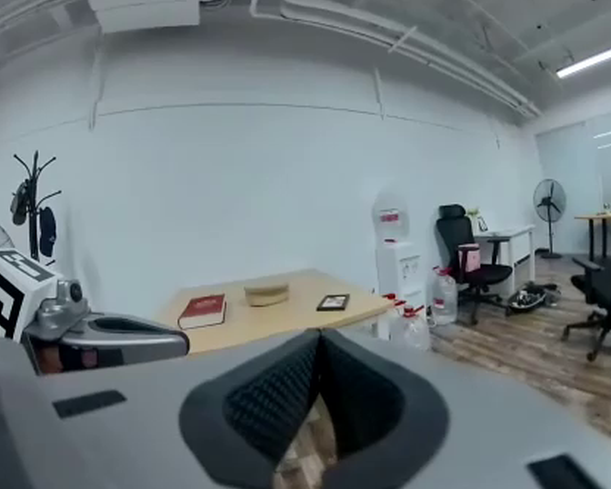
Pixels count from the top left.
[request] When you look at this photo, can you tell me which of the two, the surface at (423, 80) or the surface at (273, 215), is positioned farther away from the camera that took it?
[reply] surface at (423, 80)
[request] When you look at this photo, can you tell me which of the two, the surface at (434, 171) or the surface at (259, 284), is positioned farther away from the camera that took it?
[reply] surface at (434, 171)
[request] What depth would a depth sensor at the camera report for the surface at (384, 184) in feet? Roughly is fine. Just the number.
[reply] 7
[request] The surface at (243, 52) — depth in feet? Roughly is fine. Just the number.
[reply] 5
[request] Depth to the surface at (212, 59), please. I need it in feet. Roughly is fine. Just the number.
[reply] 5
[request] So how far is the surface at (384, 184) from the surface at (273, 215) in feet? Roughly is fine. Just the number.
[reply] 4
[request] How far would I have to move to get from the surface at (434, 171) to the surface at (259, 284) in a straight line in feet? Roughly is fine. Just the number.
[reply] 7
